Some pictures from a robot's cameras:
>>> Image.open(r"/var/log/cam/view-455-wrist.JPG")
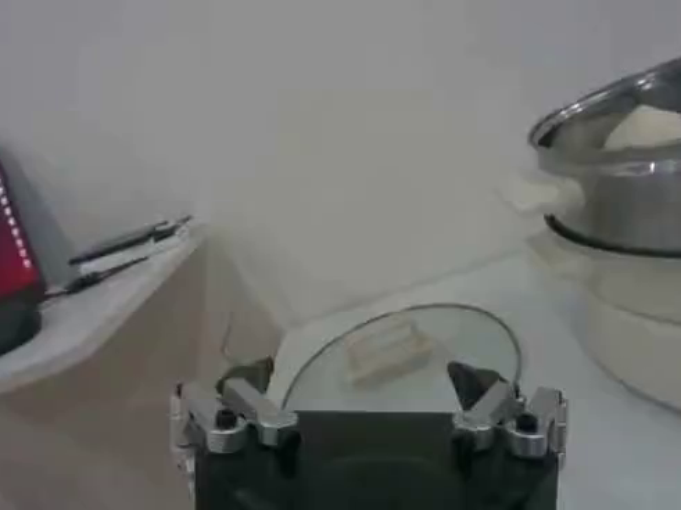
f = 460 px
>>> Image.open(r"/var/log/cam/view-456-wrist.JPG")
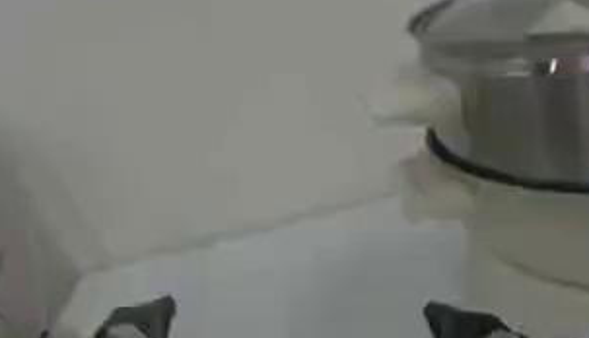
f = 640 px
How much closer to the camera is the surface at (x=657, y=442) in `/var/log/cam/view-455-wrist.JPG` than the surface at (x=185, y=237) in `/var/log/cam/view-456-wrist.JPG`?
15.7 inches
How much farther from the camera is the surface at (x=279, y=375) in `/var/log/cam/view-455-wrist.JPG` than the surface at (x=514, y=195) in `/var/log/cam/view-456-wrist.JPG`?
13.1 inches
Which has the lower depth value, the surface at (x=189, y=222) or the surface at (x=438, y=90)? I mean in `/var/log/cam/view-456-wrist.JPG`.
The surface at (x=438, y=90)
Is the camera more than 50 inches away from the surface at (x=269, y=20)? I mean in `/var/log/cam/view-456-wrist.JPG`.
No
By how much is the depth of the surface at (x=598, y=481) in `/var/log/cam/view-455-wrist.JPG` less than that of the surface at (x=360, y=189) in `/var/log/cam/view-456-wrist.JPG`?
15.3 inches
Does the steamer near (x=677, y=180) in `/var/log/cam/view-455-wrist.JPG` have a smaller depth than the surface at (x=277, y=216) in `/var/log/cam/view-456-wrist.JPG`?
Yes
